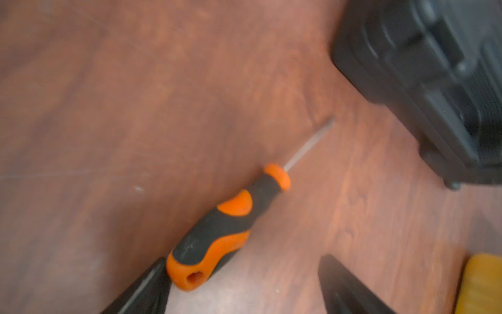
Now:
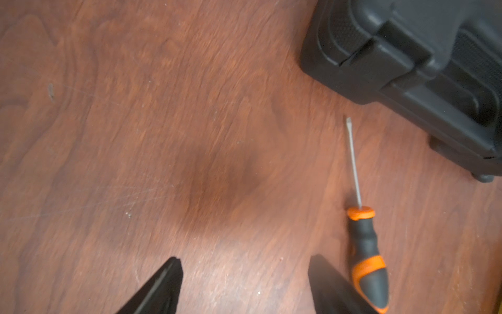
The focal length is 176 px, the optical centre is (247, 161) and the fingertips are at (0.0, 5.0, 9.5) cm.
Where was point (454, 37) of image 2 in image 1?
[478, 49]
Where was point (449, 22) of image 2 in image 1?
[477, 35]
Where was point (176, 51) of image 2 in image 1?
[214, 5]
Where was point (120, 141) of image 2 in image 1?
[137, 94]
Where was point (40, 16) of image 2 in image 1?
out of view
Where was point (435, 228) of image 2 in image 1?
[420, 228]
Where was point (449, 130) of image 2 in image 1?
[448, 137]
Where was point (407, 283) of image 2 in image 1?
[399, 279]
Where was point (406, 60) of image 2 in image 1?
[445, 60]
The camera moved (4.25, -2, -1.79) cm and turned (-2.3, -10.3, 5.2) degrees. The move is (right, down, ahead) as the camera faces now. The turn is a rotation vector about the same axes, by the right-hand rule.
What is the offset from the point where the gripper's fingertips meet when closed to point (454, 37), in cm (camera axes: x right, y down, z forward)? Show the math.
Same point in image 1: (478, 49)
Lens distortion: small
With the camera's turn undone = (478, 49) rotated by (2.3, 10.3, -5.2) degrees = (587, -32)
Parallax in x = 587 - 454 = 133 px
Pixels from centre = 587 - 247 = 340 px
Depth = (focal length * move right - pixels from centre * move ahead) / parallax = (176 * 4.25 - 340 * (-1.79)) / 133 = (748 - (-608.6)) / 133 = 1356.6 / 133 = 10.2 cm
Right of the camera ≈ 12.0 cm
Down from the camera ≈ -6.8 cm
Offset = (right, down, depth) - fingertips = (12.0, -6.8, 10.2) - (0.0, 5.0, 9.5) = (12.0, -11.8, 0.7) cm
Between the fingers? no
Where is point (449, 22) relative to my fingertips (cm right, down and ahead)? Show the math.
Same point in image 1: (477, 35)
Lens distortion: small
With the camera's turn undone = (477, 35) rotated by (2.3, 10.3, -5.2) degrees = (585, -51)
Parallax in x = 585 - 449 = 136 px
Pixels from centre = 585 - 247 = 338 px
Depth = (focal length * move right - pixels from centre * move ahead) / parallax = (176 * 4.25 - 338 * (-1.79)) / 136 = (748 - (-605.02)) / 136 = 1353.02 / 136 = 9.9 cm
Right of the camera ≈ 11.4 cm
Down from the camera ≈ -7.4 cm
Offset = (right, down, depth) - fingertips = (11.4, -7.4, 9.9) - (0.0, 5.0, 9.5) = (11.4, -12.4, 0.4) cm
Between the fingers? no
